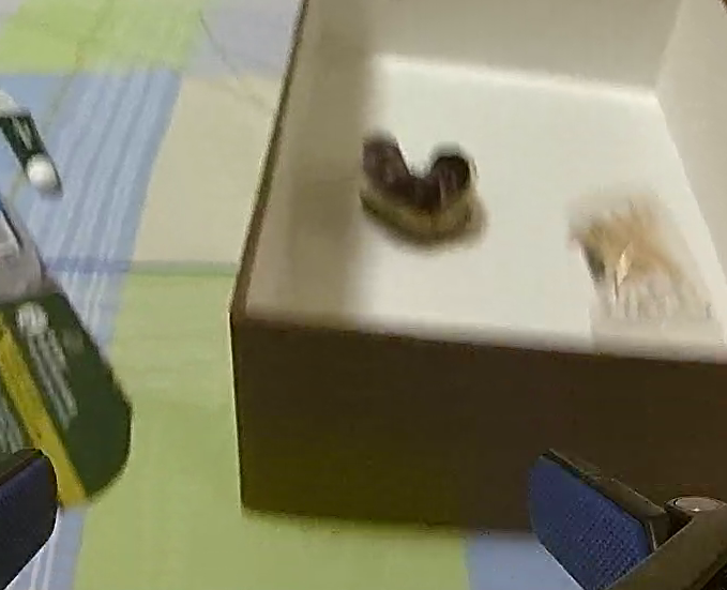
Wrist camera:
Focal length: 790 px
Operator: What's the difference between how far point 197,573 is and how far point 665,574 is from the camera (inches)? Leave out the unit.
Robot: 7.9
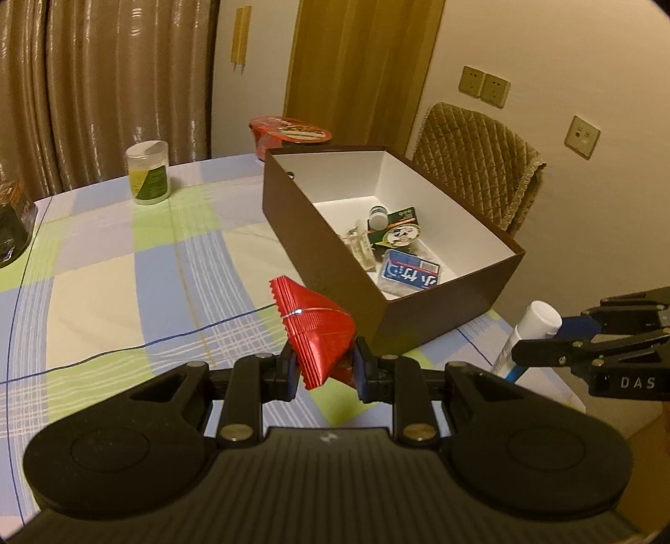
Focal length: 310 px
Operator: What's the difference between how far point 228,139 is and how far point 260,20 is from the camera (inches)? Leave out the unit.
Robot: 18.1
